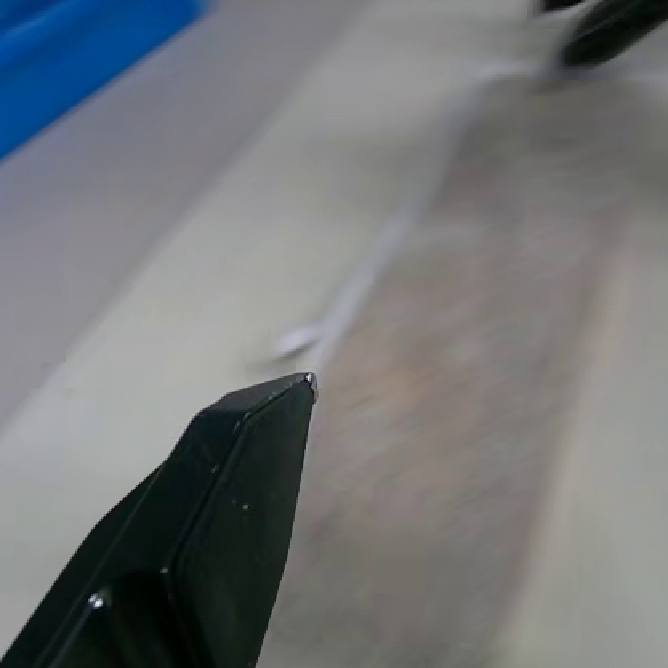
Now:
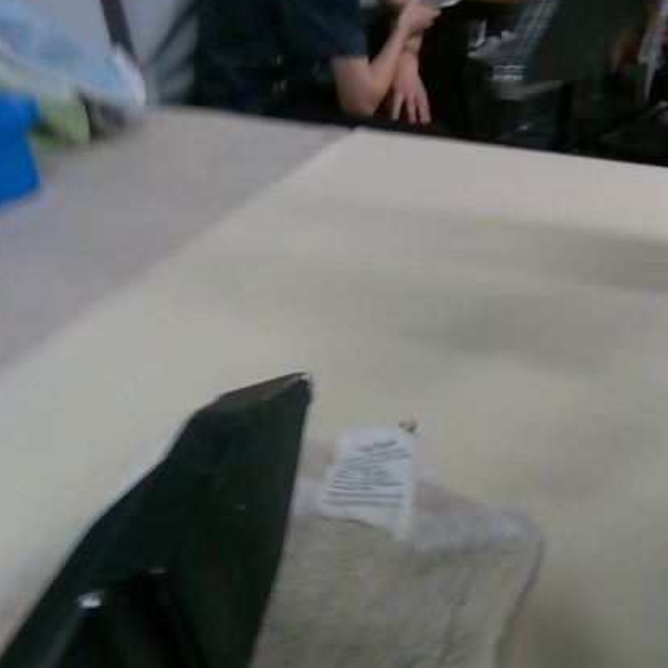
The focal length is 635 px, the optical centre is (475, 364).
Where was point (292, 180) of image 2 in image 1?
out of view
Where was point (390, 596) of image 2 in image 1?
[591, 184]
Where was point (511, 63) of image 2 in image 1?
out of view
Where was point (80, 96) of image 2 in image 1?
out of view
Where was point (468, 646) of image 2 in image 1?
[641, 203]
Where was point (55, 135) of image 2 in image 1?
out of view
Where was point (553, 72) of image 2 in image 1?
out of view
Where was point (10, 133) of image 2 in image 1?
out of view
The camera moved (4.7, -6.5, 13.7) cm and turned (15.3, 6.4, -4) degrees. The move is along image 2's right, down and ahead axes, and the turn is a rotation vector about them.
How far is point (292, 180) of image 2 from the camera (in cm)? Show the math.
Match in image 1: out of view, so can't triangulate
Depth by eye ≈ 48.3 cm
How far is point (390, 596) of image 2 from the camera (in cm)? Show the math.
Match in image 1: (591, 184)
Lens distortion: small
Without the rotation = (591, 184) rotated by (-15.3, -6.4, 4) degrees = (522, 365)
Parallax in y = 365 − 596 = -231 px
Pixels from centre = 365 − 364 = 1 px
Depth = (focal length × move down − pixels from centre × move ahead) ÷ parallax = (635 × (-6.5) − 1 × 13.7) ÷ (-231) = (-4127.5 − 13.7) ÷ (-231) = -4141.2 ÷ (-231) = 17.9 cm
